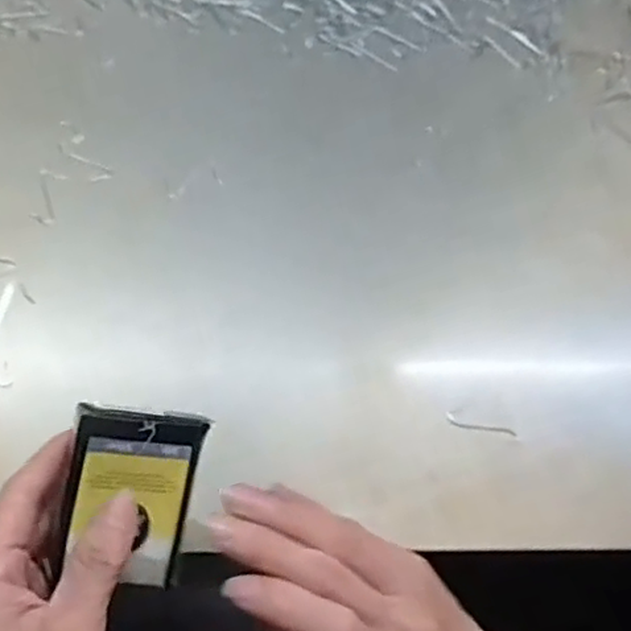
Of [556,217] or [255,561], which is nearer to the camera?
[255,561]

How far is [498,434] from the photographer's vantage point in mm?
417

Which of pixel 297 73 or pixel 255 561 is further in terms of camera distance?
pixel 297 73

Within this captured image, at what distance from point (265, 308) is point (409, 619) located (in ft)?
0.635

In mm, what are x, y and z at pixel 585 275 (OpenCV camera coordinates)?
(151, -21, 477)

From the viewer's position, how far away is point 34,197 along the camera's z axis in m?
0.426

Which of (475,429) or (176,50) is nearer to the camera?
(475,429)

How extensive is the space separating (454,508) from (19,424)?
8.88 inches

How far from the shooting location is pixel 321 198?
18.56 inches

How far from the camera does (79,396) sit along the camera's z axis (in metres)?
0.377

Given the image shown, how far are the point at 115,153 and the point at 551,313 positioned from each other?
0.270 metres

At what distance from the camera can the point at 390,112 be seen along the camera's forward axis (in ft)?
1.674

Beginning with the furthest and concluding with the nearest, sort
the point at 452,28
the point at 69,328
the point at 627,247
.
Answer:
the point at 452,28
the point at 627,247
the point at 69,328

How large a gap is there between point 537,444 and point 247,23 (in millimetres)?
324

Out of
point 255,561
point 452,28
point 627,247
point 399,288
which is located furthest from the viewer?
point 452,28

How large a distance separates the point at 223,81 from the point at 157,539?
0.310 metres

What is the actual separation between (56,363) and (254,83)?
9.09 inches

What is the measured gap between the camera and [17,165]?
43.2 centimetres

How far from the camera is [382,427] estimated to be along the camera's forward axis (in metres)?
0.409

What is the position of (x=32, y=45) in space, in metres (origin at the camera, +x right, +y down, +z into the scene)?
(-0.183, -0.174, 0.478)

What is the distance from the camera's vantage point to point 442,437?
413 millimetres

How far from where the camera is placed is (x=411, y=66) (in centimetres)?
53.0

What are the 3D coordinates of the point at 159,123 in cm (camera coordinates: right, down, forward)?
(-9.9, -11.9, 47.1)
